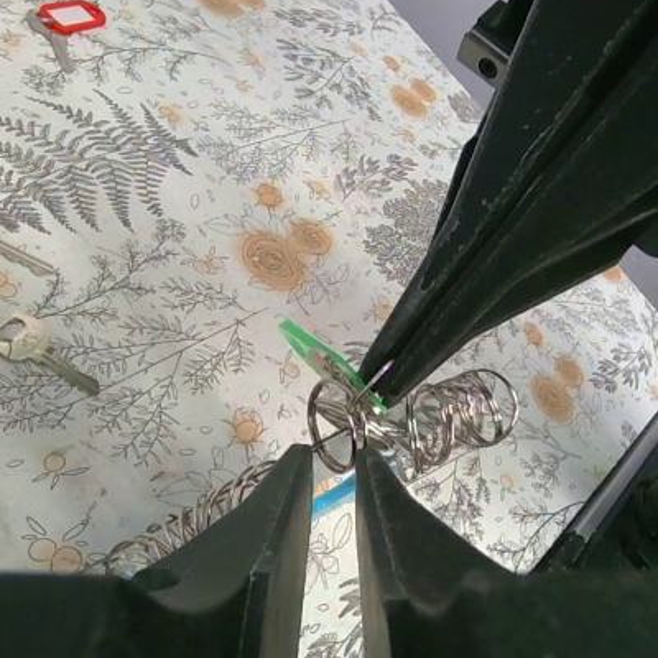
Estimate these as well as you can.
If the camera pans right, does the silver key at (33,346) leave the frame earlier or later than whatever is at the centre right now? Return JSON. -> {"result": "earlier"}
To bring the red tag at (69,17) to the middle of the view, should the viewport pan left or right? Return JSON. -> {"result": "left"}
Which direction, right or left, do you sweep the silver key at (33,346) to get it farther from the gripper, as the camera sees it? Return JSON. -> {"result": "left"}
